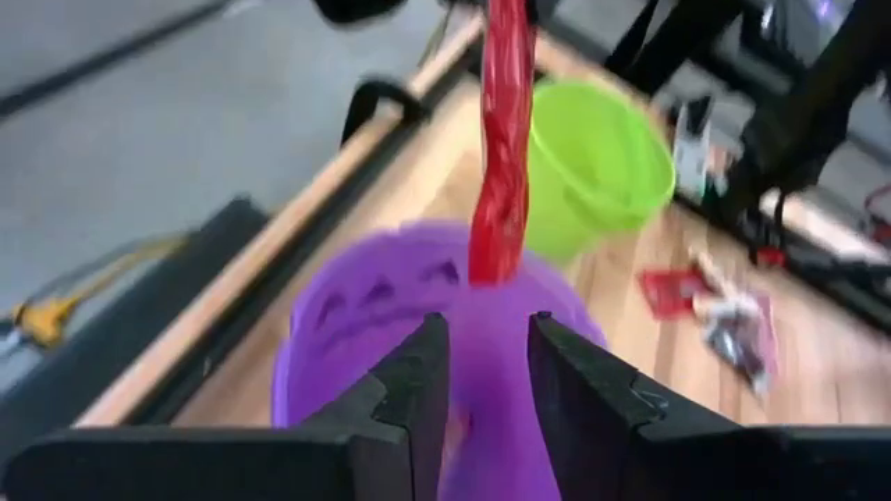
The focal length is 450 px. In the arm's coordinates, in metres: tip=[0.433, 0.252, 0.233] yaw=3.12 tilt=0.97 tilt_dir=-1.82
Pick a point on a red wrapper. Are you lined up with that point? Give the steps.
Red wrapper: pixel (508, 50)
Where the gripper would land if lowered straight down: (354, 472)
Offset right in the picture ~ -0.003 m
Offset up in the picture ~ 0.071 m
Picture right, in the arm's axes = (cos(yaw), sin(yaw)) = (cos(3.12), sin(3.12)) = (-1.000, 0.022)
Picture up, in the arm's axes = (-sin(yaw), cos(yaw)) = (-0.022, -1.000)
Move = offset right * picture right + offset up * picture up = -0.003 * (-1.000, 0.022) + 0.071 * (-0.022, -1.000) = (0.001, -0.071) m
New position = tip + move = (0.433, 0.252) + (0.001, -0.071) = (0.434, 0.181) m
Distance to move = sqrt(0.001**2 + (-0.071)**2) = 0.071 m
Lined up (within 0.02 m)? 0.071 >= 0.02, so no
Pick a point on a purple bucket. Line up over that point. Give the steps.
Purple bucket: pixel (397, 277)
Where the gripper would land if lowered straight down: (354, 472)
Offset right in the picture ~ 0.003 m
Offset up in the picture ~ 0.099 m
Picture right, in the arm's axes = (cos(yaw), sin(yaw)) = (cos(3.12), sin(3.12)) = (-1.000, 0.022)
Picture up, in the arm's axes = (-sin(yaw), cos(yaw)) = (-0.022, -1.000)
Move = offset right * picture right + offset up * picture up = 0.003 * (-1.000, 0.022) + 0.099 * (-0.022, -1.000) = (-0.005, -0.099) m
New position = tip + move = (0.433, 0.252) + (-0.005, -0.099) = (0.428, 0.153) m
Distance to move = sqrt((-0.005)**2 + (-0.099)**2) = 0.099 m
Already lined up (within 0.02 m)? 0.099 >= 0.02, so no
